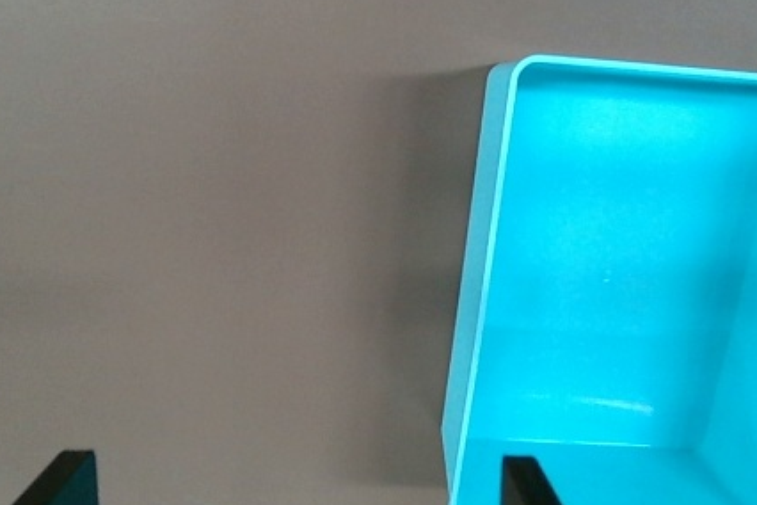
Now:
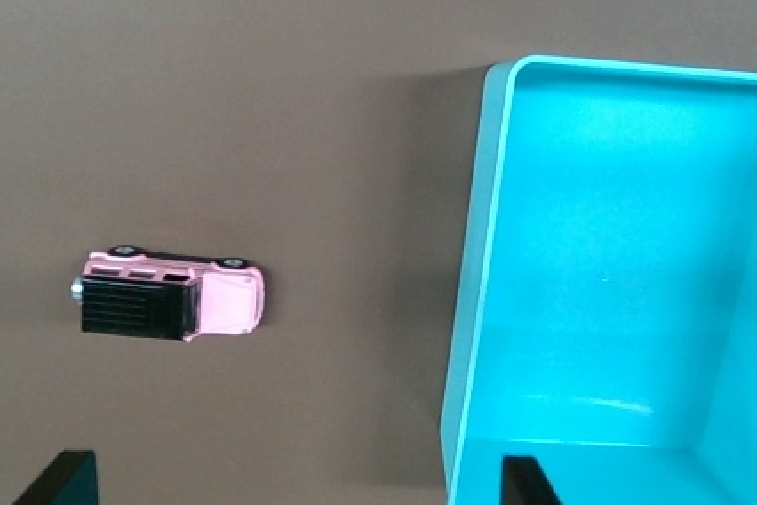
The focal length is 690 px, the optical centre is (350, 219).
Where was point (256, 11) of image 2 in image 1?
[258, 10]
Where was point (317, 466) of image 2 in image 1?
[318, 466]
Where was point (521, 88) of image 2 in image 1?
[523, 87]
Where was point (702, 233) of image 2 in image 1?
[704, 234]
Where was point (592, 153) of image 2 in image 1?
[594, 153]
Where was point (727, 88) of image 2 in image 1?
[729, 88]
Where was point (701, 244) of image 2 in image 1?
[702, 244]
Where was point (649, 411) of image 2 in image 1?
[651, 411]
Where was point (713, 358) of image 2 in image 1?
[714, 358]
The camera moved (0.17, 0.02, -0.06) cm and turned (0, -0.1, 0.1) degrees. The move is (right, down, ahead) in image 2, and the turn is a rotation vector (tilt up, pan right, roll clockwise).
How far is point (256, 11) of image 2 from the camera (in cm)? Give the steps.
In image 1: (258, 10)
Lens distortion: small
Without the rotation = (258, 10) rotated by (0, 0.1, -0.1) degrees = (259, 10)
Parallax in x = 259 - 256 = 3 px, too small to triangulate
Depth: about 46.9 cm
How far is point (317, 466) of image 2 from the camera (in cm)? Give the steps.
In image 1: (318, 466)
Lens distortion: small
Without the rotation = (318, 466) rotated by (0, 0.1, -0.1) degrees = (320, 466)
Parallax in x = 320 - 317 = 3 px, too small to triangulate
Depth: about 56.6 cm
